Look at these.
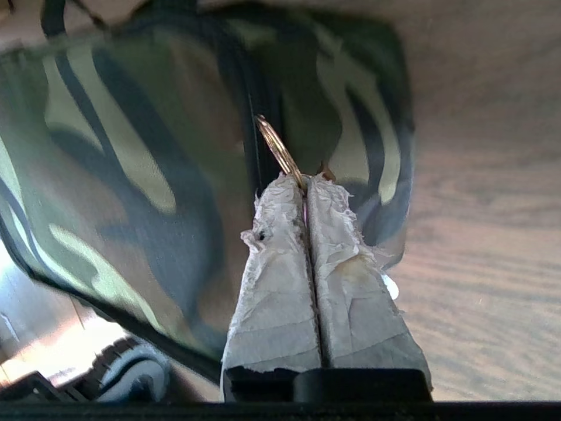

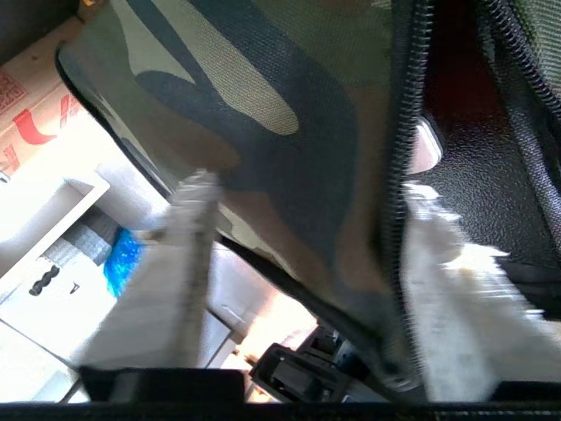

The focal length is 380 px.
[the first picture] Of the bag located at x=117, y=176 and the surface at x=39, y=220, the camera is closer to the bag located at x=117, y=176.
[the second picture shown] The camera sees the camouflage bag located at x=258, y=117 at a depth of 14.9 centimeters.
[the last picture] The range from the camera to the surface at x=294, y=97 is 13.2 centimeters.
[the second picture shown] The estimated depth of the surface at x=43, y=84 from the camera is 51.9 centimeters.
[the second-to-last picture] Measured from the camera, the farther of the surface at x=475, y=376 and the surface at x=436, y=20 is the surface at x=475, y=376.
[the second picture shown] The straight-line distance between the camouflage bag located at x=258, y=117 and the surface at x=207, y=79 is 3.3 centimeters.
